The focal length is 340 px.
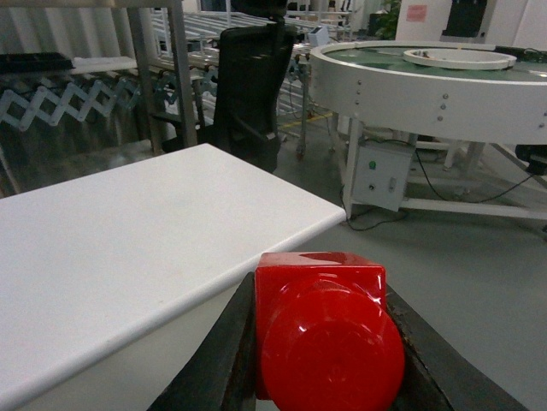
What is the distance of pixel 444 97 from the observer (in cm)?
138.7

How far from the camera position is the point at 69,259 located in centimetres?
52.2

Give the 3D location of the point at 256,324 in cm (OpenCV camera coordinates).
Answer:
(-0.5, 2.6, 7.9)

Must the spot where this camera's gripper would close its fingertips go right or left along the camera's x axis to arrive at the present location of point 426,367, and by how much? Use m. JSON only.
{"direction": "right", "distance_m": 0.019}

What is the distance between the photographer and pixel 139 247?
1.802ft

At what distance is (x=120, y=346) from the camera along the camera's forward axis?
1.323 feet

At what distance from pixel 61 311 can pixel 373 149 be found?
1526mm

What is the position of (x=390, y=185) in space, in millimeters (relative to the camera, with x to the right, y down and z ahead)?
(568, -143, 1734)

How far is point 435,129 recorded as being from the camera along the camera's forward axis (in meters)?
1.455

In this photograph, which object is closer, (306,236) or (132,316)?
(132,316)

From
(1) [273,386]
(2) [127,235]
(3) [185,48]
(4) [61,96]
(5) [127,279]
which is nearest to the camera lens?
(1) [273,386]

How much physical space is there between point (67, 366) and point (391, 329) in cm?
41.6

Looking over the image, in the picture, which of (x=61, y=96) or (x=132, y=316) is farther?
(x=61, y=96)

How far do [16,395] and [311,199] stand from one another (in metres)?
0.510

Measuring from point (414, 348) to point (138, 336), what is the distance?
0.416 metres

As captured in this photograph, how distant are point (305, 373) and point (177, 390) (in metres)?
0.023

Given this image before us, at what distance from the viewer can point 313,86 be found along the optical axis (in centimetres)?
190.8

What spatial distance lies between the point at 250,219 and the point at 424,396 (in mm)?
564

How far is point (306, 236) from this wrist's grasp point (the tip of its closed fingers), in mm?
481

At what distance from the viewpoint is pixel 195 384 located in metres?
0.062

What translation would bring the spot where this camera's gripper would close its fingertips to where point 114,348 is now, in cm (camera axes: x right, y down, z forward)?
(-19.9, 13.3, 29.7)

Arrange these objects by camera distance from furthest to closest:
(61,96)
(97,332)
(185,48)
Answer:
(61,96), (185,48), (97,332)

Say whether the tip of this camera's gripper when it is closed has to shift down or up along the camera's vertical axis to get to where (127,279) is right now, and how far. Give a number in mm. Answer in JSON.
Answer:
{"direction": "down", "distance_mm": 70}

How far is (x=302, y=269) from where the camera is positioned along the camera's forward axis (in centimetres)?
7.9

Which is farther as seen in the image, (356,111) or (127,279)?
(356,111)

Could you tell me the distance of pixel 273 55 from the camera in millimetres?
1427

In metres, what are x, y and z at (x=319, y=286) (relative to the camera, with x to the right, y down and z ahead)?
(0.009, 0.016, 0.074)
